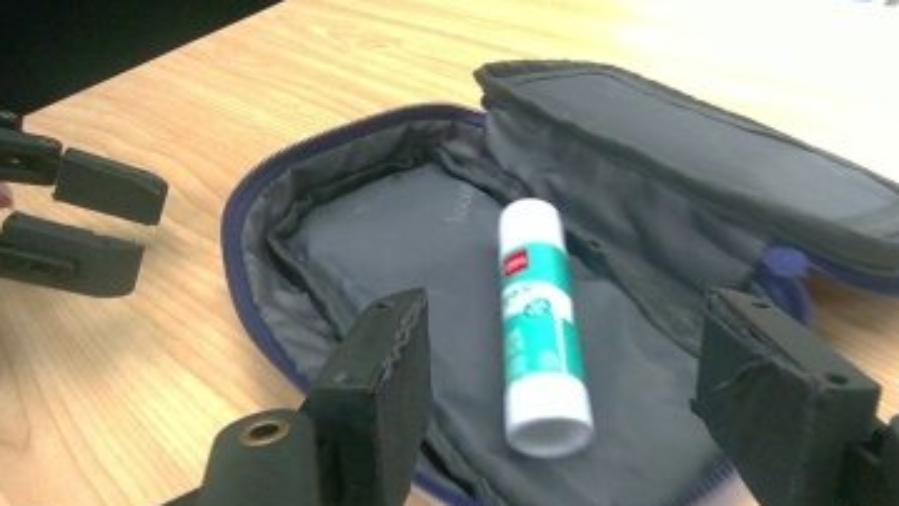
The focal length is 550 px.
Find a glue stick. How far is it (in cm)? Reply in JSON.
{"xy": [549, 407], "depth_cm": 15.3}
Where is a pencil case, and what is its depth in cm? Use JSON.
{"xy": [707, 204], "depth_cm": 18.6}
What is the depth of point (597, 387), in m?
0.182
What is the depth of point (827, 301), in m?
0.205
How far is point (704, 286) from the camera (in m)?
0.192
